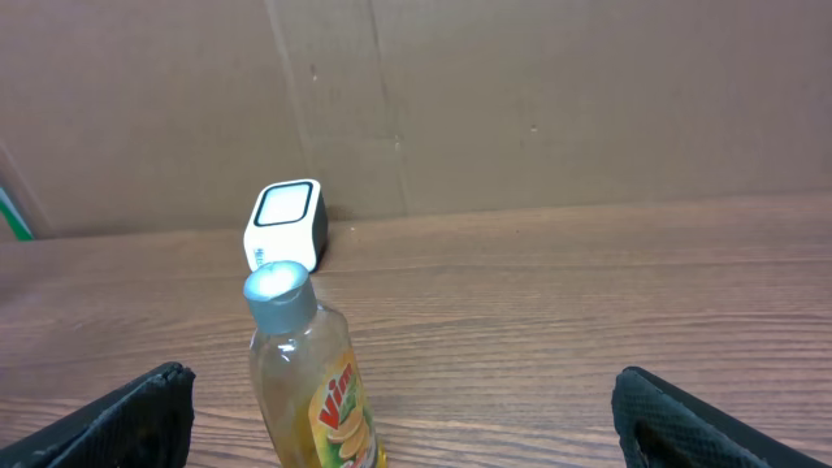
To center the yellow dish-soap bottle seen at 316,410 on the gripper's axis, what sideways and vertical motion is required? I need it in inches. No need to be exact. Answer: left 2 in, then down 4 in
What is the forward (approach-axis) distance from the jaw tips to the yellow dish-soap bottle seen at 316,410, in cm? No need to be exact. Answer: around 9 cm
